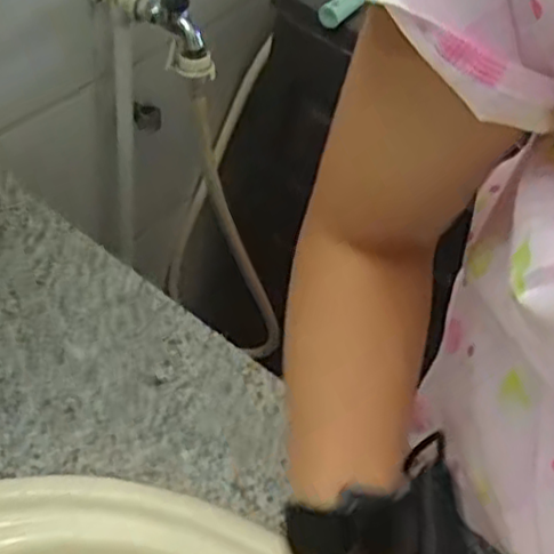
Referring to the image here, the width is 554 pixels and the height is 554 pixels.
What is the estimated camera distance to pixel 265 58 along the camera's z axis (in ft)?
3.469

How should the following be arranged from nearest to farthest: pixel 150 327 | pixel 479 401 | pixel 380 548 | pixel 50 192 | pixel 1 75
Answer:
pixel 380 548 < pixel 479 401 < pixel 150 327 < pixel 1 75 < pixel 50 192

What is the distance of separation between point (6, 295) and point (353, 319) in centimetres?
32.3

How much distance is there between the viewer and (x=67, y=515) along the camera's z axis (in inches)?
19.77

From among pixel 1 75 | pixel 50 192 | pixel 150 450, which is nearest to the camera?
pixel 150 450

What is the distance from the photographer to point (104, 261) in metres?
0.653

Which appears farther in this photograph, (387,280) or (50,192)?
(50,192)

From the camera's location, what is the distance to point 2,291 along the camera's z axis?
612 millimetres

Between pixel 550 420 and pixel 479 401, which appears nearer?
pixel 550 420

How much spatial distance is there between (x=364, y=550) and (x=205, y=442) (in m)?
0.202

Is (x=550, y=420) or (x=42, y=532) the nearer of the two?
(x=550, y=420)

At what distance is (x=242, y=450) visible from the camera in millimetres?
560

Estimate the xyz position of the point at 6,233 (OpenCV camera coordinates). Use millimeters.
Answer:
(-225, -36, 645)

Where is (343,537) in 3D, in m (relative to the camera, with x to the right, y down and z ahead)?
(0.031, 0.123, 0.378)

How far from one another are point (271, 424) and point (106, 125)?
1.693ft

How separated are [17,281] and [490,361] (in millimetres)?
367

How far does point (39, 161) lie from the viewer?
2.917 feet

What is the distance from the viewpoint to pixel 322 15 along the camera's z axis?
848 millimetres

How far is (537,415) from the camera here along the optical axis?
0.419 m

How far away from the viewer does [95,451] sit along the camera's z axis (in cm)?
54.0

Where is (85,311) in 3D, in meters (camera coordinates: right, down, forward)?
(-0.151, 0.027, 0.615)

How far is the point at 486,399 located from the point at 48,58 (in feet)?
1.899

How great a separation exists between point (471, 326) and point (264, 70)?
25.94 inches
